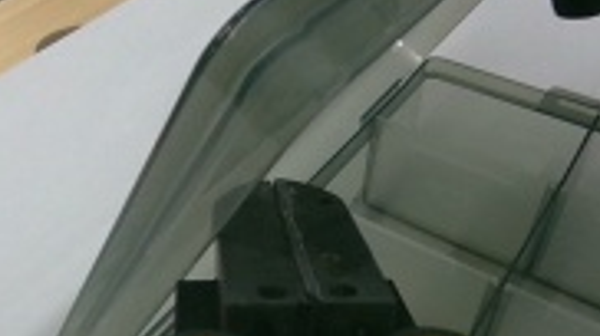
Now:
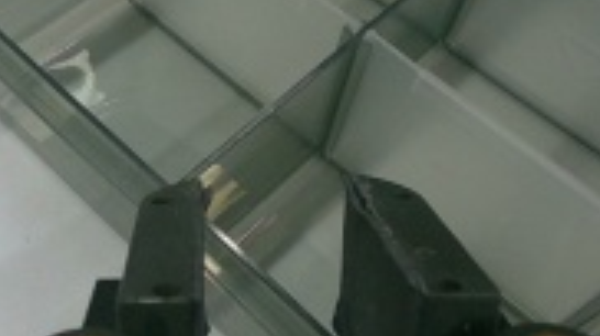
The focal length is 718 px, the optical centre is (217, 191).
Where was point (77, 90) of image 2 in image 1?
out of view
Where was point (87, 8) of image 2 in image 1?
out of view
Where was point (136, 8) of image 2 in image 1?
out of view
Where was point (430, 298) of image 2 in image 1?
on the gripper
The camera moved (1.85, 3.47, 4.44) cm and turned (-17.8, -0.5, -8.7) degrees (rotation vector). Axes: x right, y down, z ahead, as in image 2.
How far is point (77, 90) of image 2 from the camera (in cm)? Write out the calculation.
In image 1: out of view, so can't triangulate
Depth ≈ 16.9 cm
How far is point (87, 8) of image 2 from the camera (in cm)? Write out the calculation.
In image 1: out of view, so can't triangulate
Depth ≈ 17.5 cm
